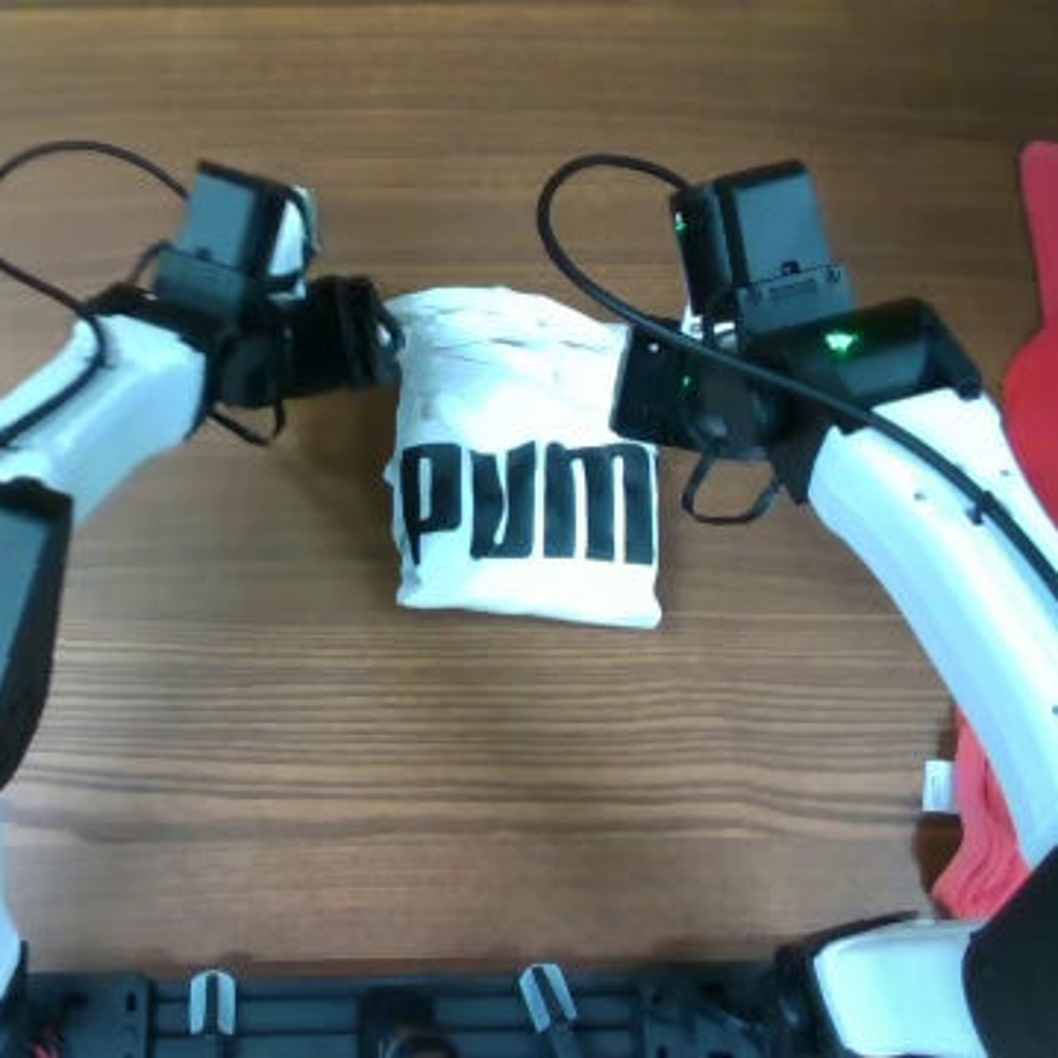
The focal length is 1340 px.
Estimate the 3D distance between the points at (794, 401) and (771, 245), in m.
0.088
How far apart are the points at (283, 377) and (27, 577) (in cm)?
35.7
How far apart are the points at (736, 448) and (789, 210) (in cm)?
16.6
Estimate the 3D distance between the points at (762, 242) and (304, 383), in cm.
33.1
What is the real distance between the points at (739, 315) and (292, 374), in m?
0.309
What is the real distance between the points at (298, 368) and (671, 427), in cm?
23.4
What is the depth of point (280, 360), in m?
0.805
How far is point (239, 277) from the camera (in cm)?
72.7
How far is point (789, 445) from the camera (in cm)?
55.8
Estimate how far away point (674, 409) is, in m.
0.703
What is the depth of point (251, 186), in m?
0.715
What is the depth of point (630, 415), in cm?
71.9
